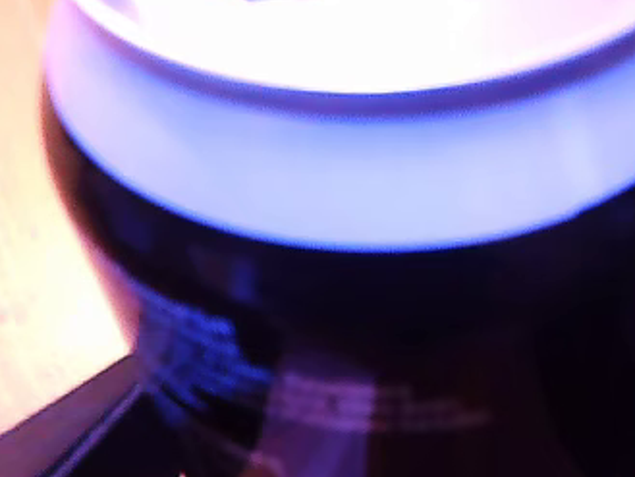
Depth reading at the surface at (x=286, y=58)?
5 centimetres

Using depth, how far is the surface at (x=286, y=58) from the surface at (x=217, y=460)?
4 centimetres

The surface at (x=275, y=394) — depth?
7 centimetres

Looking at this photo, what's the depth of the surface at (x=49, y=300)?
22 centimetres

Say whether the surface at (x=12, y=402) is located less than 30 centimetres from the camera that shot this. Return a boolean.
true

The surface at (x=51, y=371) or the surface at (x=531, y=364): which one is farther away from the camera?
the surface at (x=51, y=371)

What's the z-distance of the surface at (x=217, y=460) from the camera?
8 centimetres

